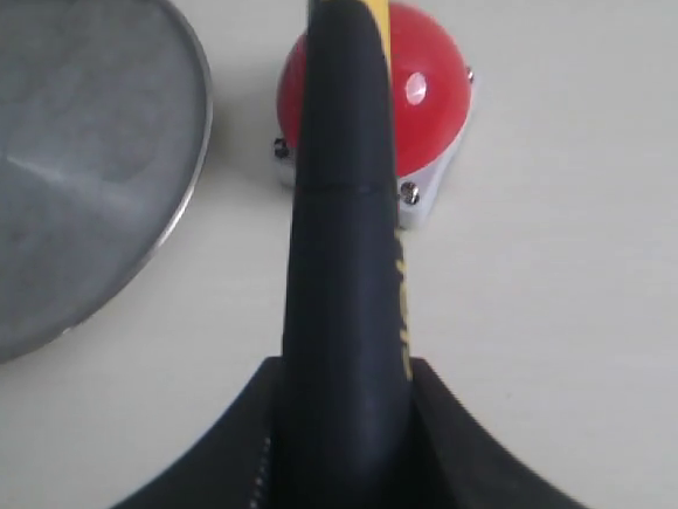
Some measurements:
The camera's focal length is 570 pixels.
Input: How far back from the lens is the spot at (286, 159)? No need to be exact. Spell it out.
Output: thirty-one centimetres
Input: How far back from the lens is the spot at (346, 481)? No need to be exact. Spell it out.
Output: eight centimetres
Input: How far back from the lens is the spot at (73, 419)? No need to be exact. Spell it out.
Output: twenty-nine centimetres
Input: How far back from the lens is the spot at (503, 368)? No need to be exact. Spell it out.
Output: twenty-seven centimetres
Input: How far back from the lens is the spot at (223, 88)? No need to be exact. Spell it out.
Output: thirty-six centimetres
